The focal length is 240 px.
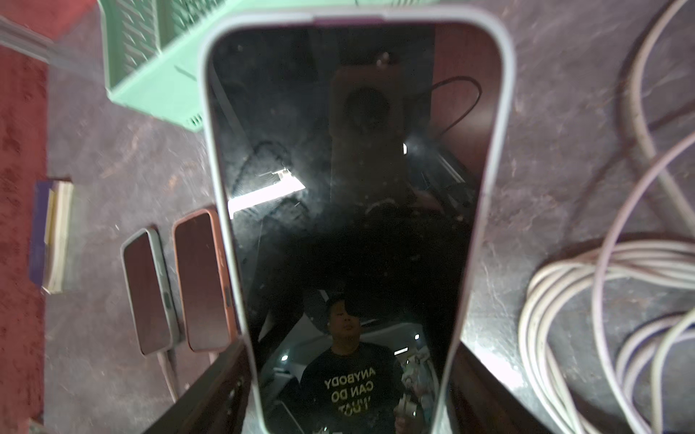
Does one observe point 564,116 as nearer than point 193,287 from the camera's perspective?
Yes

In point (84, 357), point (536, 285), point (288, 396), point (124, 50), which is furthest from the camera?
point (84, 357)

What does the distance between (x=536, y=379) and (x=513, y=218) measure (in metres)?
0.096

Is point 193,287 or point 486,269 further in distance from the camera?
point 193,287

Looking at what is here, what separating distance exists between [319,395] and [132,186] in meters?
0.425

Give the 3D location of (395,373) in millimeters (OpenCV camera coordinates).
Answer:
(19, 55, 90)

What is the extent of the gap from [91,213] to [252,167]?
53.0 cm

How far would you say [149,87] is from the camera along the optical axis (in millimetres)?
230

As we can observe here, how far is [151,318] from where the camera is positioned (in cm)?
31.8

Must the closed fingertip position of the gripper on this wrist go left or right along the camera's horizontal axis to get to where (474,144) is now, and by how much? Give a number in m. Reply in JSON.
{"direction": "right", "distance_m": 0.032}

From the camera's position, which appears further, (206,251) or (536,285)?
(206,251)

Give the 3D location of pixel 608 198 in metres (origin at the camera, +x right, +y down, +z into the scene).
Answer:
(0.169, -0.009, 0.155)

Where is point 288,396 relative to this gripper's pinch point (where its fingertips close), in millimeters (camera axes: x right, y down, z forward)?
(-22, 17, 1)

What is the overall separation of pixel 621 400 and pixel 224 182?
0.715ft

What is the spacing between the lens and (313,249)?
0.249 ft

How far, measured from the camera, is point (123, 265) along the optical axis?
348mm

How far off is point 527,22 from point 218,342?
15.35 inches

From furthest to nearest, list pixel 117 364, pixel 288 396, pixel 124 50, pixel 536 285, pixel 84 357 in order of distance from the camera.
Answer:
pixel 84 357, pixel 117 364, pixel 124 50, pixel 536 285, pixel 288 396

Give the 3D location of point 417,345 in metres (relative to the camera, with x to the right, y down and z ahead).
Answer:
(0.026, 0.043, 0.085)

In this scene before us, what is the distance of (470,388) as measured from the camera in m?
0.074

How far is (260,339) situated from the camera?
8.7 centimetres

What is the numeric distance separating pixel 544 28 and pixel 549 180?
0.332 feet

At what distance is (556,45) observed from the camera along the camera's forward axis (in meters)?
0.169

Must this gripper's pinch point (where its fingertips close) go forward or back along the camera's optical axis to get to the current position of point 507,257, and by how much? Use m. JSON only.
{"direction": "forward", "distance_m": 0.080}

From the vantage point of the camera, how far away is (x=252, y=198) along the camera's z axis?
7.1cm

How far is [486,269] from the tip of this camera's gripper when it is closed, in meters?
0.135

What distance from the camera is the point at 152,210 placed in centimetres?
34.5
